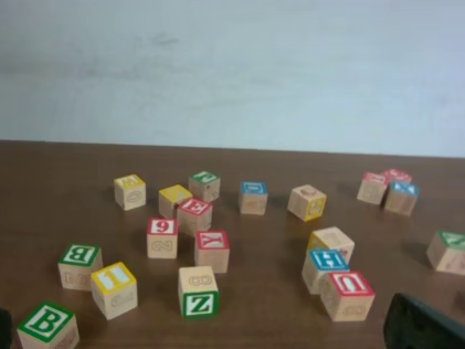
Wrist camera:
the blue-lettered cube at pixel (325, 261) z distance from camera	13.0 inches
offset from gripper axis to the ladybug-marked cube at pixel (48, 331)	left by 3.9 inches; down by 5.0 inches
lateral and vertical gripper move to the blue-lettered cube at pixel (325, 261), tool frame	right by 5.1 inches; down by 5.1 inches
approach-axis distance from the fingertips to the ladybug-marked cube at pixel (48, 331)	4.5 inches
